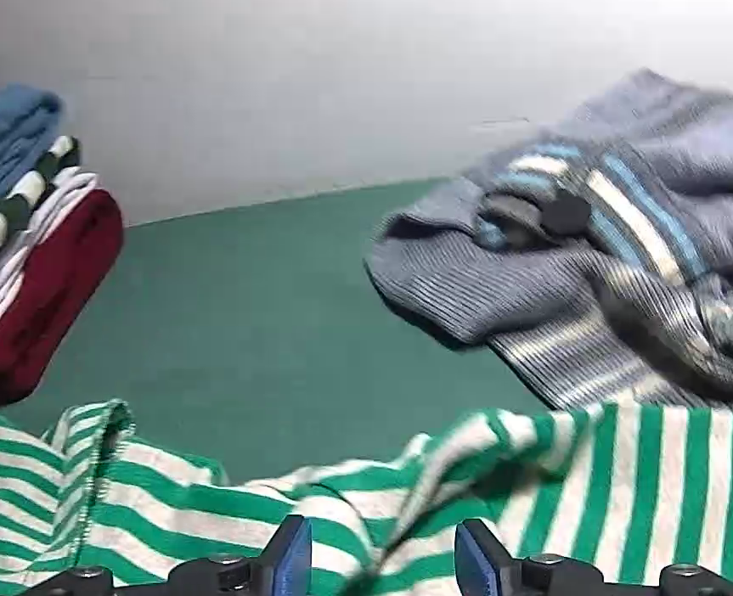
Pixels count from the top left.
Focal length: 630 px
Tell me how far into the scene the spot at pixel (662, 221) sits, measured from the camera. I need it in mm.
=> About 284 millimeters.
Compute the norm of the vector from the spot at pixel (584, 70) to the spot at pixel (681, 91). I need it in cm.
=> About 6.8 centimeters.
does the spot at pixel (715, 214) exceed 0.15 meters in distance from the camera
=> Yes.
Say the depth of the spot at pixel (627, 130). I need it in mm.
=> About 332 millimeters.
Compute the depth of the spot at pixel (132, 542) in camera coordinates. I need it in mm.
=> About 212 millimeters.
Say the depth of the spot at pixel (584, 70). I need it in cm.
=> About 38.9 centimeters.
